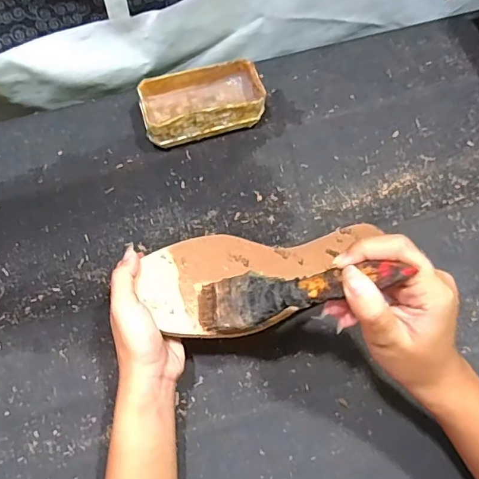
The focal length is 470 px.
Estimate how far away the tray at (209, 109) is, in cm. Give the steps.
Opposite edges: (142, 117), (265, 87)
True span parallel to the image plane ~ 13.3 cm
Apparent span = sqrt((265 - 142)**2 + (117 - 87)**2) = 127 px
Distance = focal length * true span / apparent span = 470 * 13.3 / 127 = 49.2 cm
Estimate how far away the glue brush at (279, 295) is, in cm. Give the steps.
Opposite edges: (198, 321), (413, 266)
True span parallel to the image plane ~ 14.8 cm
Apparent span = sqrt((413 - 198)**2 + (321 - 266)**2) = 222 px
Distance = focal length * true span / apparent span = 470 * 14.8 / 222 = 31.3 cm
